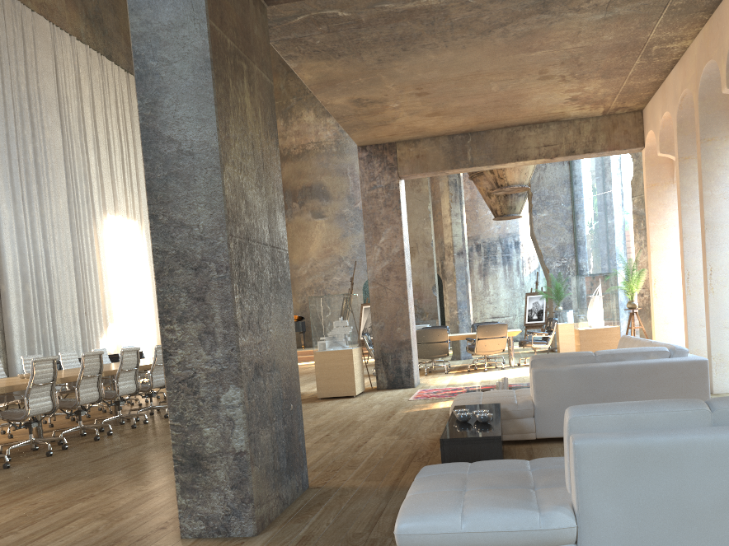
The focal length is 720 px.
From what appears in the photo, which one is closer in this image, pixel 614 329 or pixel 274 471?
pixel 274 471

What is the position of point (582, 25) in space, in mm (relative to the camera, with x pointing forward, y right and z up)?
(7511, 2152, 2422)

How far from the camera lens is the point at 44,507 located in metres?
4.92

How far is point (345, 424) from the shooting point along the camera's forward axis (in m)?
7.85

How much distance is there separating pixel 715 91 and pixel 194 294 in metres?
6.57

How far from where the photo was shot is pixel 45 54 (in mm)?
17498

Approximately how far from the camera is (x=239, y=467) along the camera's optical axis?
383 cm

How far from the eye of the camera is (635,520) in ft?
8.38

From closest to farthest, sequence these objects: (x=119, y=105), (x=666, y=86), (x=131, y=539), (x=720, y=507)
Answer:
1. (x=720, y=507)
2. (x=131, y=539)
3. (x=666, y=86)
4. (x=119, y=105)

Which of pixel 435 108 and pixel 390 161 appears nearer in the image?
pixel 435 108

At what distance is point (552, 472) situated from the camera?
10.4 ft

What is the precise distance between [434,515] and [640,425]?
2.80 ft

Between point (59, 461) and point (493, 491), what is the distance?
17.6 ft

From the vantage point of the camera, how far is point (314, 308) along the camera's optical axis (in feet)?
133

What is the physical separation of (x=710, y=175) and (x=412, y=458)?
191 inches

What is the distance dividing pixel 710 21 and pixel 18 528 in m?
7.65

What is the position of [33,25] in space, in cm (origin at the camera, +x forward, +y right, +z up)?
(1714, -742, 548)

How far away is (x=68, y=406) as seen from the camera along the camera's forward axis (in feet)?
26.7

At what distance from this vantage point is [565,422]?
2786 mm

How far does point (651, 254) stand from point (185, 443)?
881cm

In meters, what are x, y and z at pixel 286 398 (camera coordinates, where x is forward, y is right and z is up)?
(4.60, -0.50, -0.80)

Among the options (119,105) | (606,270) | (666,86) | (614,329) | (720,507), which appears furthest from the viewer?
(606,270)

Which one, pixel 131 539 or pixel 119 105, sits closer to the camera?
pixel 131 539
